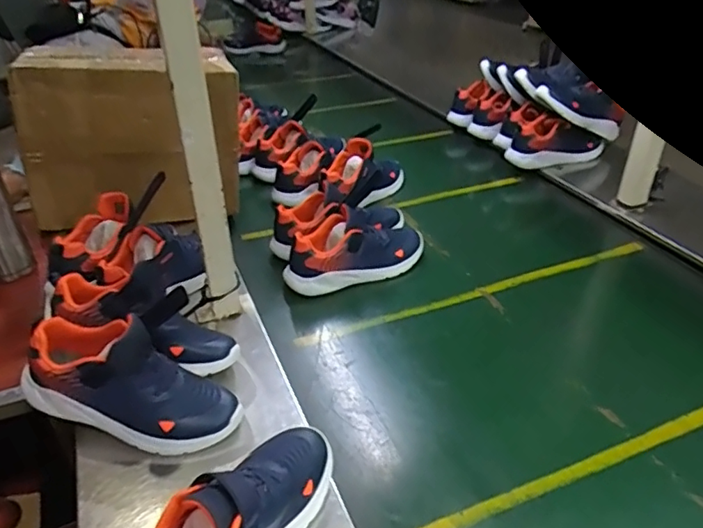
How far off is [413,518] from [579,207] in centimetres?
94.3

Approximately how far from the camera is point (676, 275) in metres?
1.04

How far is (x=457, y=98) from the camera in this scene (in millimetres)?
1535

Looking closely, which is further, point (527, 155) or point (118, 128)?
point (527, 155)

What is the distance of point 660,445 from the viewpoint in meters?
0.69

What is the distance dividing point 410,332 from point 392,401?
0.457 ft

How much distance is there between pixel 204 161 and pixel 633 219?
87.7cm

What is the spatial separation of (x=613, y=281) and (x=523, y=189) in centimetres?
34.1

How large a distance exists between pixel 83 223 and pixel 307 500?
1.881 feet

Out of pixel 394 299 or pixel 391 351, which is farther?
pixel 394 299

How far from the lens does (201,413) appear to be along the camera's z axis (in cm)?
65.4

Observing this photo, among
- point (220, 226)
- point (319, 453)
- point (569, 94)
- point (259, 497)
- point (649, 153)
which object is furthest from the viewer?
point (569, 94)

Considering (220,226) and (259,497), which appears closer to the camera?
(259,497)

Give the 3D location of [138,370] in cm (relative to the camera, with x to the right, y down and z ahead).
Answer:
(-24.2, 12.1, 62.5)

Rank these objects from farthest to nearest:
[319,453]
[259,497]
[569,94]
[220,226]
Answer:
[569,94] > [220,226] > [319,453] > [259,497]

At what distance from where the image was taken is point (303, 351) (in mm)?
838

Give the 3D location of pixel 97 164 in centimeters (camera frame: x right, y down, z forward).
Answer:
(-45.1, -17.6, 97.6)

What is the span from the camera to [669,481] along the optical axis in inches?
25.70

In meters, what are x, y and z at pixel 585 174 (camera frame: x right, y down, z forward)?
(0.611, -0.233, 1.432)

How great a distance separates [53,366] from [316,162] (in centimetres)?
73.8

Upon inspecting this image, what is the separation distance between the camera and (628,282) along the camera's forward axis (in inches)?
43.55

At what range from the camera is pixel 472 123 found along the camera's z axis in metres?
1.50

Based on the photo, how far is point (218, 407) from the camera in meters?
0.66
